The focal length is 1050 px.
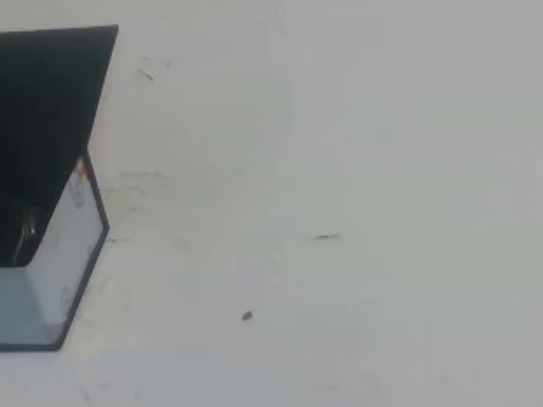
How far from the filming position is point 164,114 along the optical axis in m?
0.463

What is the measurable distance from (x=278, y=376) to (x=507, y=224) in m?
0.108

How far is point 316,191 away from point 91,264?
0.090 metres

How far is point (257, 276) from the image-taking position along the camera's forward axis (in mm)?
367

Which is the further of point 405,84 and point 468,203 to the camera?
point 405,84

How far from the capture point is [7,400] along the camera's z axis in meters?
0.329

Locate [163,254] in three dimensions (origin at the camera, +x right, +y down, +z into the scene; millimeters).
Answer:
(-40, 19, 383)

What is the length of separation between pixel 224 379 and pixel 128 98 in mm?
188

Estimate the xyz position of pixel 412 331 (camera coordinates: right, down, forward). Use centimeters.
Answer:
(4.6, 4.1, 33.6)

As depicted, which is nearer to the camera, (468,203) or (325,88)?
(468,203)

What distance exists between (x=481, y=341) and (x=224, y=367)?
0.082m

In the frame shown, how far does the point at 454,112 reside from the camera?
440 mm

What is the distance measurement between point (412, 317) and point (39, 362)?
0.405 ft

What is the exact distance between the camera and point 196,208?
404 mm

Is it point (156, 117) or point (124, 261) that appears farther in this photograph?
point (156, 117)

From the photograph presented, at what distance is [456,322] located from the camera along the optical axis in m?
0.338

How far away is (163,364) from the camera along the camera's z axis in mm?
336

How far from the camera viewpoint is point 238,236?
1.271 ft

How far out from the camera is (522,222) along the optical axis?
0.377m

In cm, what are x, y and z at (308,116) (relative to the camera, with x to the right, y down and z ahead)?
(1.6, -3.7, 45.0)

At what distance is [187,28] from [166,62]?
3.4 centimetres
